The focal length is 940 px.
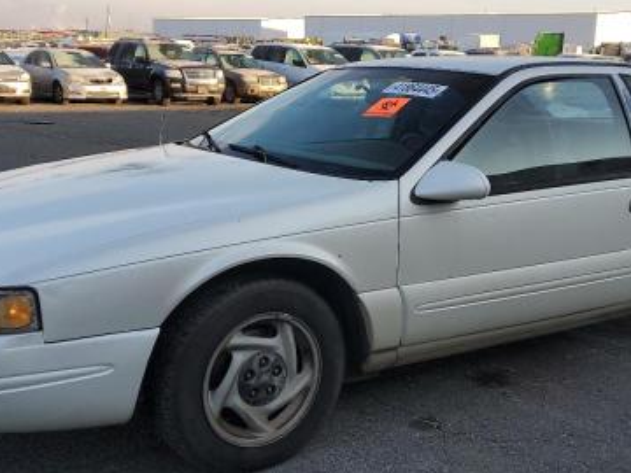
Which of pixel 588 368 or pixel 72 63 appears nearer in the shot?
pixel 588 368

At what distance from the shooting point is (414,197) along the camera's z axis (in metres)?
3.51

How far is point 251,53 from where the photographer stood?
29155 millimetres

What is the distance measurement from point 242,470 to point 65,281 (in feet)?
3.04

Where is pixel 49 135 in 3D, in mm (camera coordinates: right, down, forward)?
(-4197, -1593, 15124)

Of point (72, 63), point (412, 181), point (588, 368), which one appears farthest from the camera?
point (72, 63)

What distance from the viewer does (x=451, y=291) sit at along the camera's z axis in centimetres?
365

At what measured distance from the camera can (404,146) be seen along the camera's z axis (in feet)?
12.3

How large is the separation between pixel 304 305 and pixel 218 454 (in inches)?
22.9

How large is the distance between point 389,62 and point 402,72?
288 millimetres

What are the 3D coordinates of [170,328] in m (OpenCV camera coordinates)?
(-0.47, 0.30, 3.09)

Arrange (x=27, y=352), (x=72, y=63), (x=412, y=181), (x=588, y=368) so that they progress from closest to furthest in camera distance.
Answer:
(x=27, y=352)
(x=412, y=181)
(x=588, y=368)
(x=72, y=63)

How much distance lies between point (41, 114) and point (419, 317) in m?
17.4

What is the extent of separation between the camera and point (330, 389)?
3.41 metres

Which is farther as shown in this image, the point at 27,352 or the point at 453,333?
the point at 453,333

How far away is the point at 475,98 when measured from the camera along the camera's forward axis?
3.89 meters

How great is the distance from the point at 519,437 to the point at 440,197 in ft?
3.31

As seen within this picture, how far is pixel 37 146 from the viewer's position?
44.1 ft

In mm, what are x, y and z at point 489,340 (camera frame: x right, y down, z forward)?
(730, 436, 3910)

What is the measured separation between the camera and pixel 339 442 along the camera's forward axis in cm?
359

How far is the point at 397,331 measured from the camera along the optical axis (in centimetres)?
354

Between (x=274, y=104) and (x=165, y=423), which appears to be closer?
(x=165, y=423)

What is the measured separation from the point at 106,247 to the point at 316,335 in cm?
82
